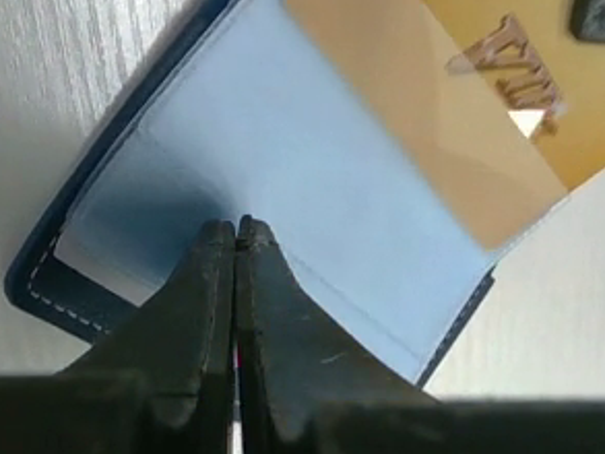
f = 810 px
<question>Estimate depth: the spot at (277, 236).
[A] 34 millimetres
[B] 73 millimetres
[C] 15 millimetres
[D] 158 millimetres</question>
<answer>[D] 158 millimetres</answer>
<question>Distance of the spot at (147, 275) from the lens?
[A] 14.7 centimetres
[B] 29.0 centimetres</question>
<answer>[A] 14.7 centimetres</answer>
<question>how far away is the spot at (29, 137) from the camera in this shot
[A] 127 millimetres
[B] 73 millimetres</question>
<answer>[A] 127 millimetres</answer>
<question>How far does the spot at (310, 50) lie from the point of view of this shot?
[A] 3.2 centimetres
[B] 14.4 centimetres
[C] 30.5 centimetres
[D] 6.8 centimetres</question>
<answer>[B] 14.4 centimetres</answer>
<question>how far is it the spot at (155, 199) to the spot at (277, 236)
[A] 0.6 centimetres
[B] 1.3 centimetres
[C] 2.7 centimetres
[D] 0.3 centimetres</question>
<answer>[C] 2.7 centimetres</answer>
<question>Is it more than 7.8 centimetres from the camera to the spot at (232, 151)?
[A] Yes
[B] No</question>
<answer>[A] Yes</answer>
